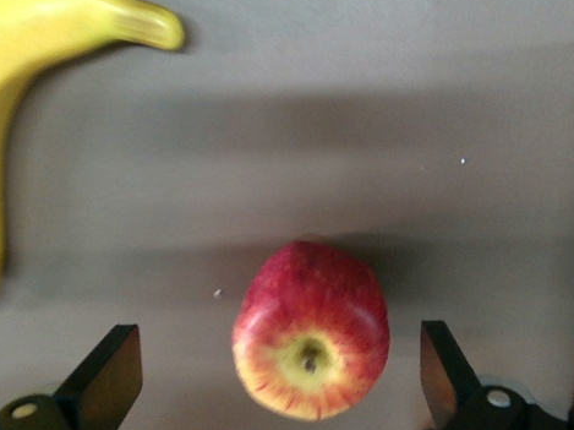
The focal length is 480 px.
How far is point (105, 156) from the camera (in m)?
0.233
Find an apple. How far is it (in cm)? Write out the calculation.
Location: (312, 333)
Edge pixels: (278, 412), (349, 256)
Size in the image = sqrt((349 - 278)**2 + (412 - 256)**2) = 171 px
Real size ~ 7.2 cm
Distance = focal length * real size / size in the image = 480 * 7.2 / 171 = 20.2 cm
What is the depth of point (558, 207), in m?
0.234
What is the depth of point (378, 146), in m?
0.229
